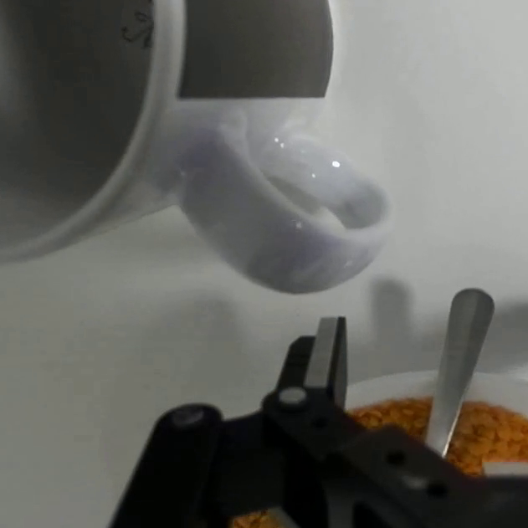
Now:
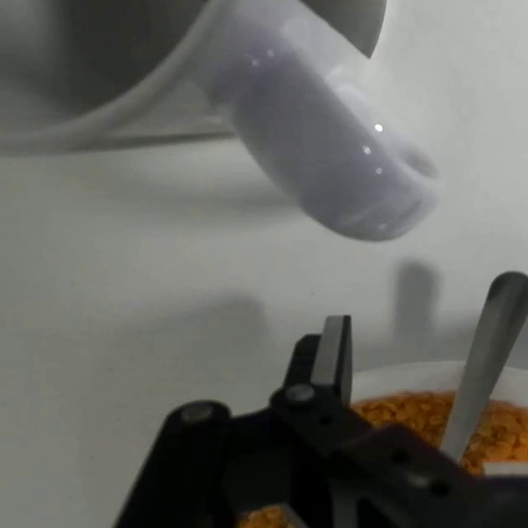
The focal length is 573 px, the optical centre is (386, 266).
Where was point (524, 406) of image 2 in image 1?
[498, 405]
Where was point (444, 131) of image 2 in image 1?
[400, 158]
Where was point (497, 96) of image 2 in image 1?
[446, 122]
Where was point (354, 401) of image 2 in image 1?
[347, 406]
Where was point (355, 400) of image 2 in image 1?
[347, 406]
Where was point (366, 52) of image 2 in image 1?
[318, 95]
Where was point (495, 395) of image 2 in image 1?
[470, 396]
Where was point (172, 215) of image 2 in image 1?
[161, 254]
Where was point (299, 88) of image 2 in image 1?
[231, 178]
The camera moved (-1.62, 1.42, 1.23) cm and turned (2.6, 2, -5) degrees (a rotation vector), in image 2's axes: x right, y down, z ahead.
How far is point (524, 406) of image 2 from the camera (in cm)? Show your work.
Same point in image 1: (498, 405)
Lens distortion: small
With the camera's turn undone = (498, 405) rotated by (-2.6, -2, 5) degrees = (465, 440)
Parallax in x = 465 - 524 = -59 px
Pixels from centre = 465 - 386 = 79 px
Depth = (focal length * move right - pixels from centre * move ahead) / parallax = (573 * (-1.62) - 79 * 1.23) / (-59) = (-928.26 - 97.17) / (-59) = -1025.43 / (-59) = 17.4 cm
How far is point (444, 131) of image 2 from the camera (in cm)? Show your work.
Same point in image 1: (400, 158)
Lens distortion: small
With the camera's turn undone = (400, 158) rotated by (-2.6, -2, 5) degrees = (388, 185)
Parallax in x = 388 - 444 = -56 px
Pixels from centre = 388 - 386 = 2 px
Depth = (focal length * move right - pixels from centre * move ahead) / parallax = (573 * (-1.62) - 2 * 1.23) / (-56) = (-928.26 - 2.46) / (-56) = -930.72 / (-56) = 16.6 cm
